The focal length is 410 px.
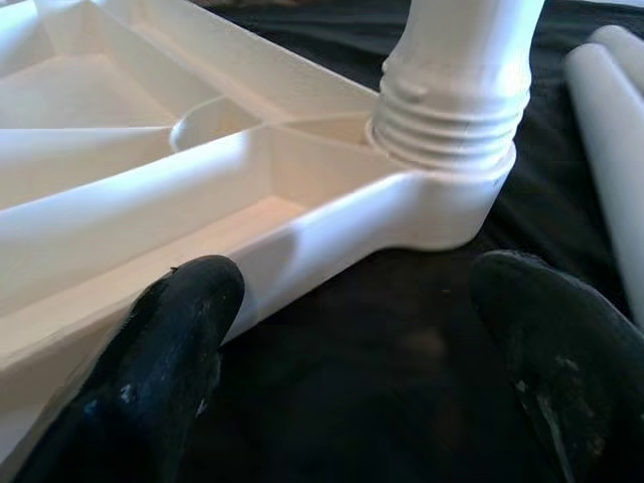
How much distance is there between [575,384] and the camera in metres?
0.064

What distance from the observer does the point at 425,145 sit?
0.133 m

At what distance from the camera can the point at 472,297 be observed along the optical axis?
101 mm

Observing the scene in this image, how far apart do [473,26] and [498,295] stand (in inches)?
3.11

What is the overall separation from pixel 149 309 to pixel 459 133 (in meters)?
0.104

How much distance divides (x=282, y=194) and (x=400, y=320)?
0.252 feet

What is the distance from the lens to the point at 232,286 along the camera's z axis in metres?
0.091

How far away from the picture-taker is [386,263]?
0.153m

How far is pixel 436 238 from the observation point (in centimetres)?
15.4

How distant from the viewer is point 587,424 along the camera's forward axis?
6.1 cm

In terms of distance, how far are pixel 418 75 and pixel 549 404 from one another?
0.099 meters

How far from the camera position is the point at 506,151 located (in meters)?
0.143

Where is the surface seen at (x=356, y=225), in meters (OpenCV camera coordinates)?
(0.010, -0.004, 0.128)

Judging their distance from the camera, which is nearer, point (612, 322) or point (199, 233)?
point (612, 322)

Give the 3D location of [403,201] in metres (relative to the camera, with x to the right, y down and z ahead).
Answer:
(0.026, -0.012, 0.137)

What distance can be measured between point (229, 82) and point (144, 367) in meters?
0.197

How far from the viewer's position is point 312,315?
0.442 feet

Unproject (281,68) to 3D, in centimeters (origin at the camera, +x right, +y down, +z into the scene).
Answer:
(-2.2, -8.4, 20.0)

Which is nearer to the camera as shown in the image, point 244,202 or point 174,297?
point 174,297

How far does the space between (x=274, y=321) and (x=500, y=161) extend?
96 mm
